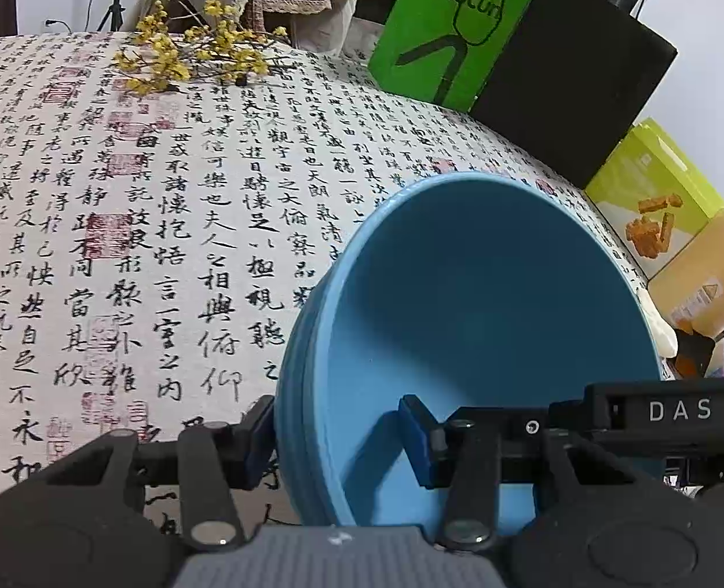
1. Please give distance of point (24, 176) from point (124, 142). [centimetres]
11.4
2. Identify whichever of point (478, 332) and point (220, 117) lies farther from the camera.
point (220, 117)
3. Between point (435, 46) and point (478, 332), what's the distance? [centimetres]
61.1
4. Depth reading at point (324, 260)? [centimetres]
37.8
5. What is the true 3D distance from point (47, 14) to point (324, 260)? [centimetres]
169.9
